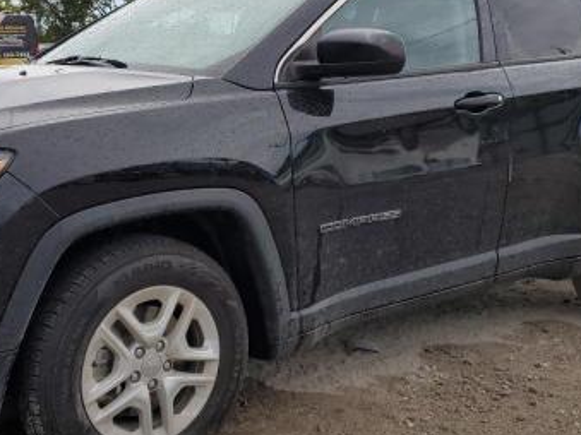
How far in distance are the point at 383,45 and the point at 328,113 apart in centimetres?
30

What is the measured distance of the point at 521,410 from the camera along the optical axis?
11.2 ft

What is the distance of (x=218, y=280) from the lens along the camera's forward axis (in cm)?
274

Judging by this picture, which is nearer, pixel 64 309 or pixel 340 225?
pixel 64 309

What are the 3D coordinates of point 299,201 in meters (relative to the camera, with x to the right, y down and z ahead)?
(0.03, -0.05, 2.92)

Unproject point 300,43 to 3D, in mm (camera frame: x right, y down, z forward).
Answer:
(34, -591, 3053)

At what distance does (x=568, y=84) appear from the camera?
12.9 feet

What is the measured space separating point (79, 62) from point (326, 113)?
41.0 inches

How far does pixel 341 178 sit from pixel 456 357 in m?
1.31

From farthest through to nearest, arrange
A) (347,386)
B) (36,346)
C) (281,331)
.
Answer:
(347,386)
(281,331)
(36,346)

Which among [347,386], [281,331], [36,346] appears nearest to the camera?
[36,346]

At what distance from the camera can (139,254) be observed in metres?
2.58

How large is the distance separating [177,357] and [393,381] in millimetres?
1243

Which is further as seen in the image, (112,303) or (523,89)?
(523,89)

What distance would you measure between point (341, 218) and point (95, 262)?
908 millimetres

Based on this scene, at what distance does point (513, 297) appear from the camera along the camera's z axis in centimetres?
489

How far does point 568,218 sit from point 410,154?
112 cm

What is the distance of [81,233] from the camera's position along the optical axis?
2.44m

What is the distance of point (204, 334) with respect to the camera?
9.07 ft

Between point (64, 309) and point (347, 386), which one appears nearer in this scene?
point (64, 309)

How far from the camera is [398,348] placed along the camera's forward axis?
13.3 feet

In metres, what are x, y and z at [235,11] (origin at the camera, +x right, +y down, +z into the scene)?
(-0.20, -0.77, 3.31)

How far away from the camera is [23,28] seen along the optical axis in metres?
20.9
